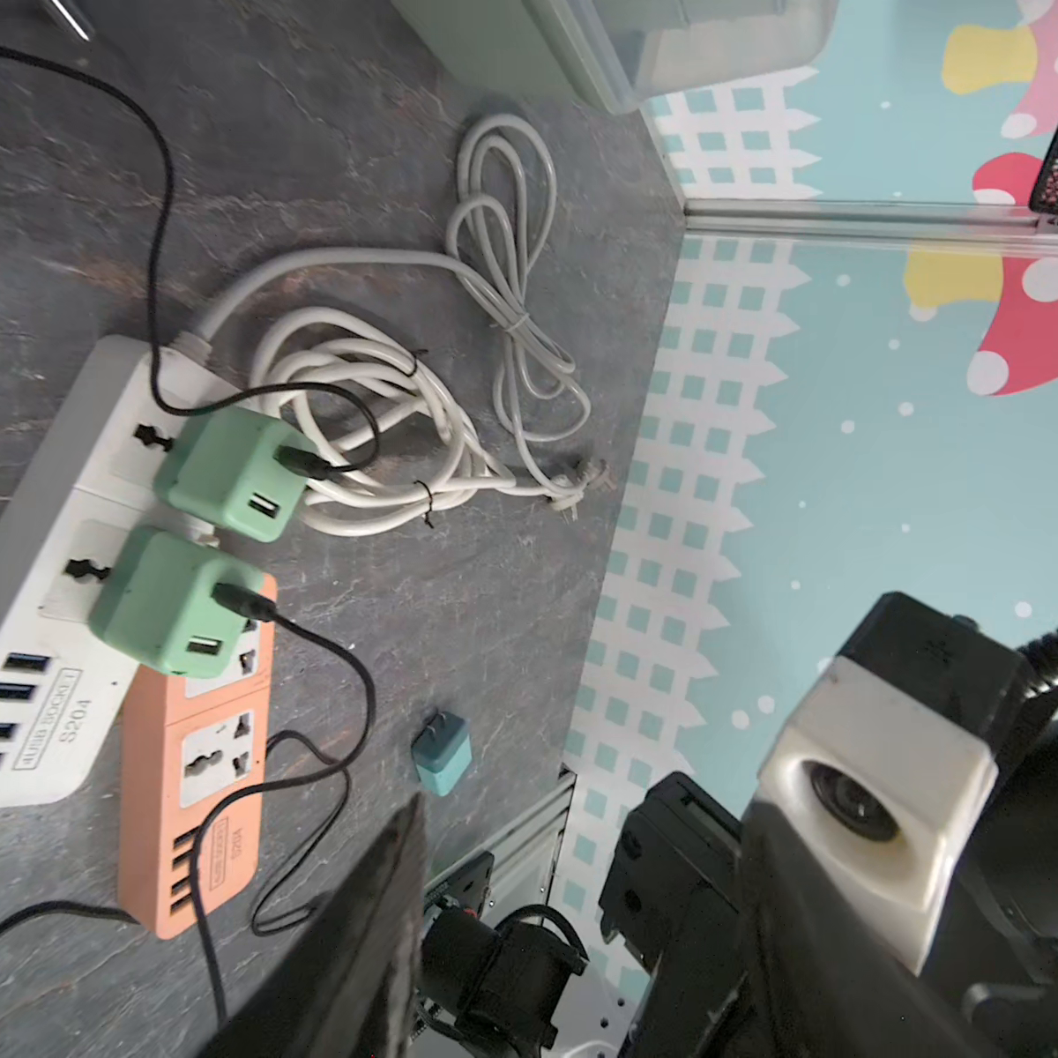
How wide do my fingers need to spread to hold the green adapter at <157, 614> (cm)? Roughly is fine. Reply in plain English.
Maybe 5 cm.
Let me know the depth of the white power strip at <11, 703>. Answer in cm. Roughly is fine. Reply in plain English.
Looks like 20 cm.
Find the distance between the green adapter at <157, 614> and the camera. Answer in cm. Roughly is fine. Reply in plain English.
Approximately 20 cm.
